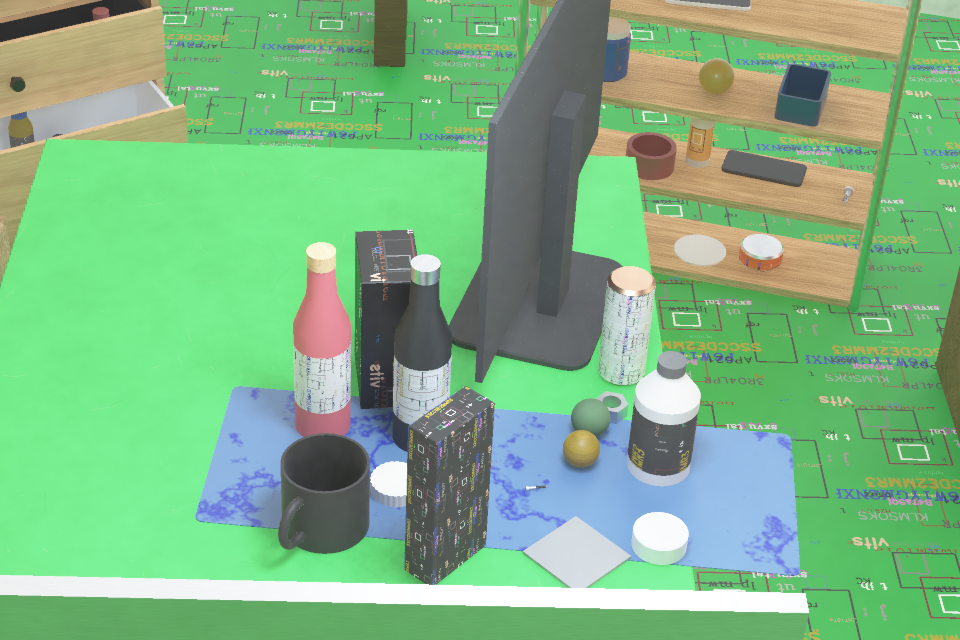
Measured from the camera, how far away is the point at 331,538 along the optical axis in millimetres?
1899

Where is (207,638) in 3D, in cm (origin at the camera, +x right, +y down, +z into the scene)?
(-20.3, 23.7, 141.8)

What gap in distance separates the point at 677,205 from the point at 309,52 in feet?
3.21

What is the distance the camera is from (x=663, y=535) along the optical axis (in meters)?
1.92

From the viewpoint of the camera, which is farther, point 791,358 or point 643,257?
point 791,358

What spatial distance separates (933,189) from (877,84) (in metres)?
0.43

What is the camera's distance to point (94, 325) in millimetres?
2188

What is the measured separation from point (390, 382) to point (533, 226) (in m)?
0.23

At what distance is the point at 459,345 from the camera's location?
218.1 cm

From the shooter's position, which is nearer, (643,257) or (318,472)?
(318,472)

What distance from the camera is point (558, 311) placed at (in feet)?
7.30

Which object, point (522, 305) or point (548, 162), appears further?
point (522, 305)

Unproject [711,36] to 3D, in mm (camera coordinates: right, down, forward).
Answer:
(546, -669, 4494)

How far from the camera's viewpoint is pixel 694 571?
3089 mm

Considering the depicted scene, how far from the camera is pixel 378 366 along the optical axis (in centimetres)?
205.5

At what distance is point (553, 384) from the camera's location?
2.14 meters

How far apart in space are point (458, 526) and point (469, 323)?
0.39 m
